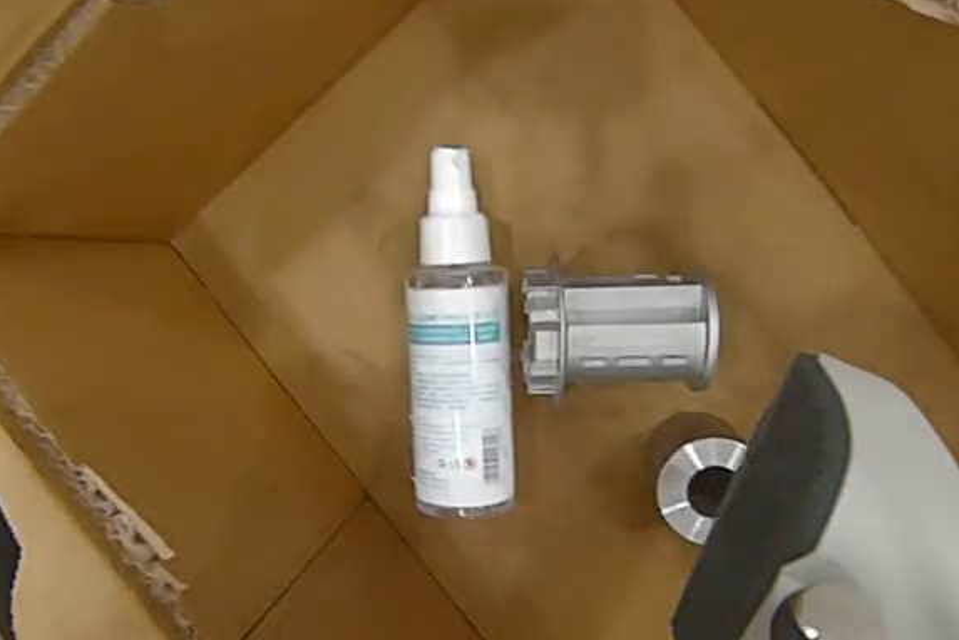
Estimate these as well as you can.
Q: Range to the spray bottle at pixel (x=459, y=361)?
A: It's 29.8 centimeters away.
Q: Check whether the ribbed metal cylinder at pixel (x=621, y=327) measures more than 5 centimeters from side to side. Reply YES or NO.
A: NO
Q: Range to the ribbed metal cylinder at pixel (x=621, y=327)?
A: Estimated at 28.2 centimeters.
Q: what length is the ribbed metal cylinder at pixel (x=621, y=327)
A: Looks like 6.8 centimeters.
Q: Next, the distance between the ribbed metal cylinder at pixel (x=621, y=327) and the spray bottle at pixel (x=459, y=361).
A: That's roughly 5.9 centimeters.
